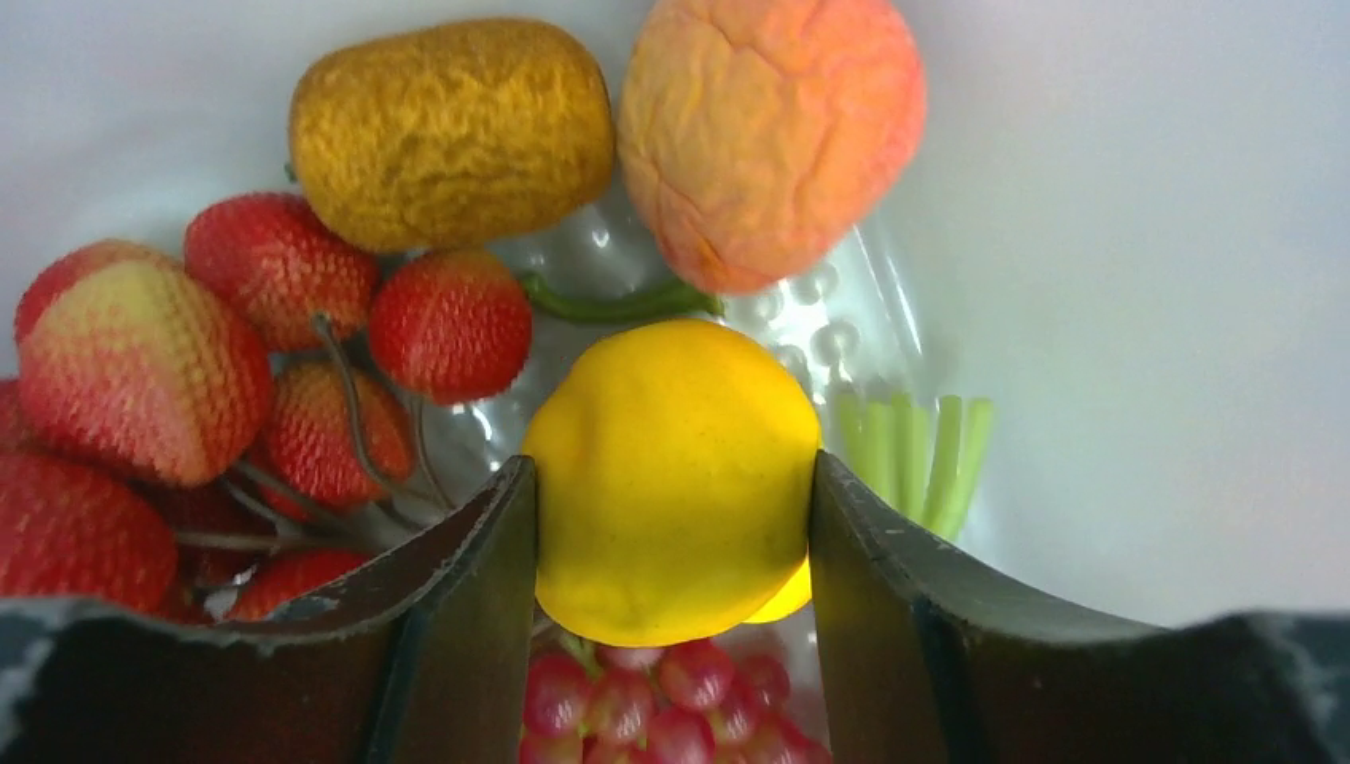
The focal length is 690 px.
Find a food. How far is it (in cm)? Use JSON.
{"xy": [452, 128], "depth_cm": 12.4}
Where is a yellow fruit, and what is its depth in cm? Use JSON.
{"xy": [672, 438], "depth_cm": 13.0}
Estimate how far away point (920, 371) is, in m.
0.20
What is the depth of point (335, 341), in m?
0.15
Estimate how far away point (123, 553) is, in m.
0.11
